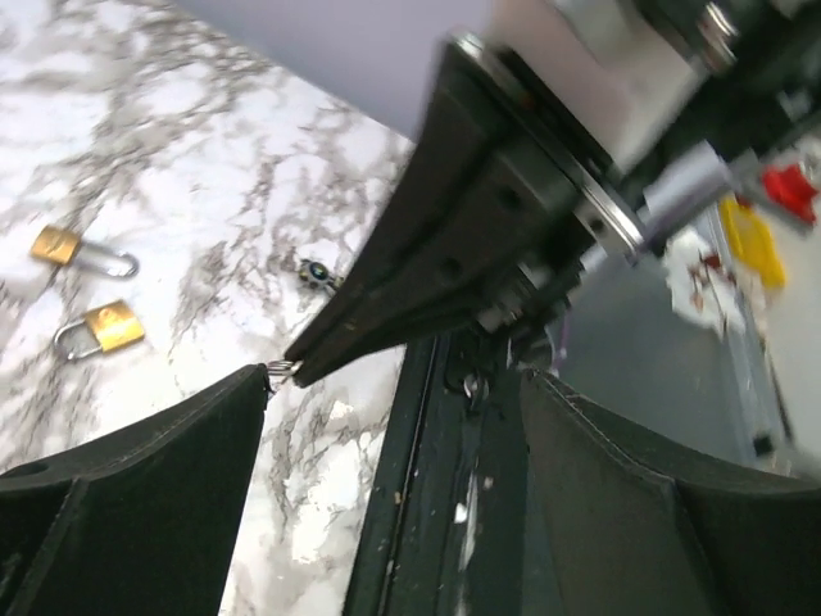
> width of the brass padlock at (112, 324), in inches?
roughly 1.4 in
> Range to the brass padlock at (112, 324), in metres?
roughly 0.389 m
